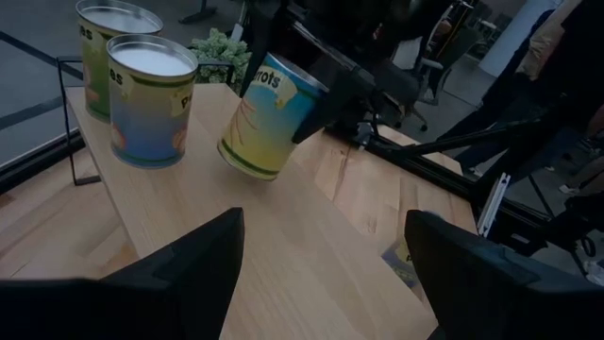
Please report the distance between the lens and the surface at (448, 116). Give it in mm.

3439 mm.

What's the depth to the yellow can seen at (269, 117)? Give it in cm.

26.2 cm.

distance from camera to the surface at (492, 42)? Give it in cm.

423.6 cm.

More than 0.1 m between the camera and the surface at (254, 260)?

Yes.

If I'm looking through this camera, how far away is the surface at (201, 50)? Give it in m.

0.584 m.

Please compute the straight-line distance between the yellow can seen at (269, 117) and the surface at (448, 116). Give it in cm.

363.6 cm.

